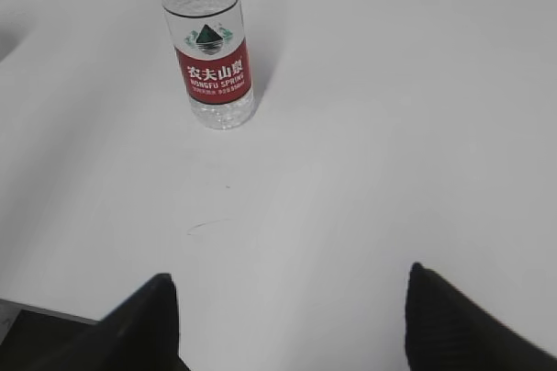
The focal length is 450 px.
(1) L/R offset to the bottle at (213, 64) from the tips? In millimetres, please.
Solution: left 60
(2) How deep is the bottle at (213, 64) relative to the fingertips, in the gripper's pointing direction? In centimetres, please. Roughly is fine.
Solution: 30
